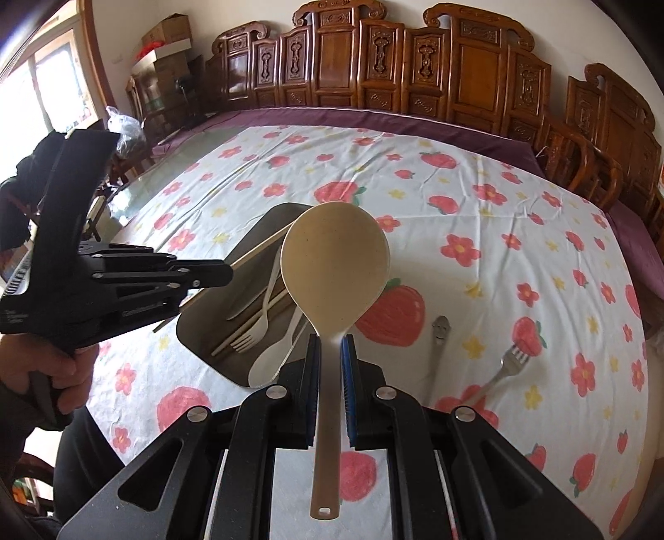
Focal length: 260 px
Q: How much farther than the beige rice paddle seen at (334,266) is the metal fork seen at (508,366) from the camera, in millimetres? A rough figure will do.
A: Depth difference is 83 mm.
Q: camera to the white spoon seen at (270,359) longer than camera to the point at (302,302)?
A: Yes.
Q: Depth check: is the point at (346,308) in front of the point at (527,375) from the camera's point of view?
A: Yes.
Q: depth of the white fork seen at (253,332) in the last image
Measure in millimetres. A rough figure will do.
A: Depth: 246 mm.
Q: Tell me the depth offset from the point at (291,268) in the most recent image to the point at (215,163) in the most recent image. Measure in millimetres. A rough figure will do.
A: Roughly 427 mm farther from the camera.
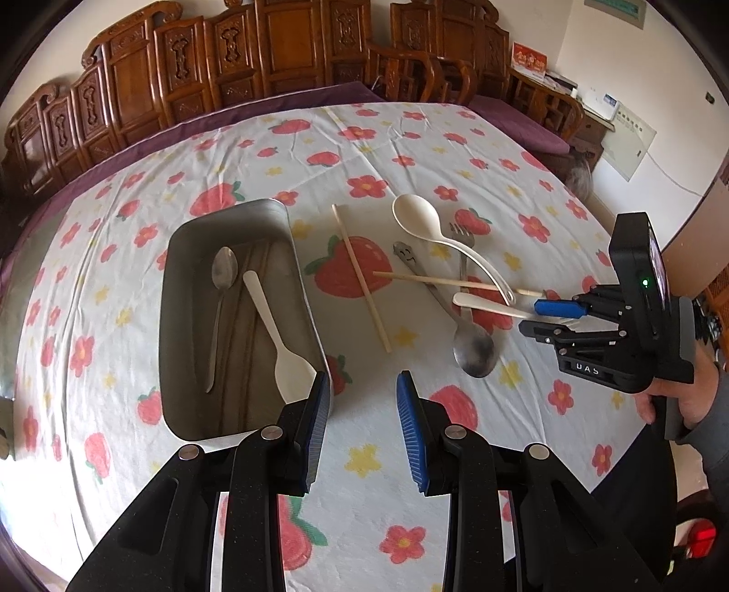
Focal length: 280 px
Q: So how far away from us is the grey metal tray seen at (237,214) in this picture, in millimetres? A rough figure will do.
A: Approximately 250 mm.
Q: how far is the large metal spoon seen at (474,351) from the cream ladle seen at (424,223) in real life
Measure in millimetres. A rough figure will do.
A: approx 155 mm
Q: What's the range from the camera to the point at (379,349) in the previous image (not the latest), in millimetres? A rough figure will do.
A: The point at (379,349) in the previous image (not the latest) sits about 240 mm away.
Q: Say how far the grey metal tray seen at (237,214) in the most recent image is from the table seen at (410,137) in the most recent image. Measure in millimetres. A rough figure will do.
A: Around 363 mm.
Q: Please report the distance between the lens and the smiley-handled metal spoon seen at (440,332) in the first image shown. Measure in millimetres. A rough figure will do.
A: About 243 mm.
